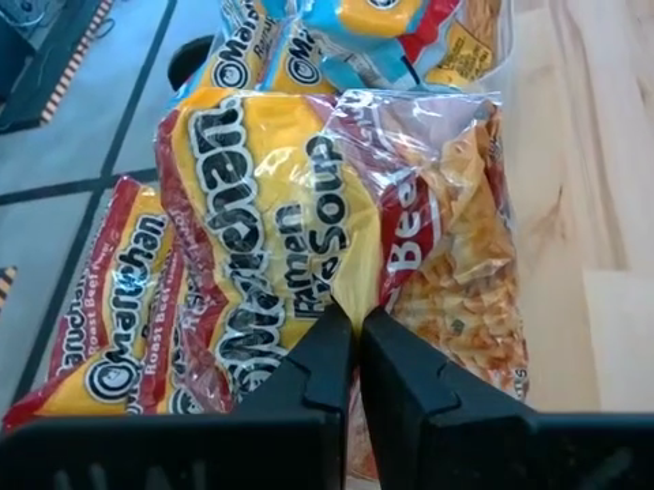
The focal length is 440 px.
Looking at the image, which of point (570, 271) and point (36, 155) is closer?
point (570, 271)

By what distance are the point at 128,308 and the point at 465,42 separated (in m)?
0.221

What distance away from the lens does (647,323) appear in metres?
0.217

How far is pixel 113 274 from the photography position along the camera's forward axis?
8.20 inches

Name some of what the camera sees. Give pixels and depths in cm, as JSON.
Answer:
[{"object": "wrapper", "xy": [341, 302], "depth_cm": 10.1}]

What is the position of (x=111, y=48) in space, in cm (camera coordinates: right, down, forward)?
(-116.3, -105.8, 232.4)

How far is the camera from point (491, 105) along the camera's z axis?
116mm

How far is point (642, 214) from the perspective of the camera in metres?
0.243

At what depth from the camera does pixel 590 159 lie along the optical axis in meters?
0.269

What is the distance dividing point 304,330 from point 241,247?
25mm

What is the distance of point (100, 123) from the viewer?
199.7 centimetres

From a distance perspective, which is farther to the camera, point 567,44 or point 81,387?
point 567,44

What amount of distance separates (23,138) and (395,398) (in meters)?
2.721

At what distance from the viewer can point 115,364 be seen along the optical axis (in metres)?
0.191

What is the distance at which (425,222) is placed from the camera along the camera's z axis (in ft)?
0.348

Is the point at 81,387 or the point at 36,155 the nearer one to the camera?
the point at 81,387

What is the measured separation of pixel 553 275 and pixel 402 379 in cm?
20.9

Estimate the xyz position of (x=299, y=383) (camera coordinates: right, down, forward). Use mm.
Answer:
(-4, 21, 67)
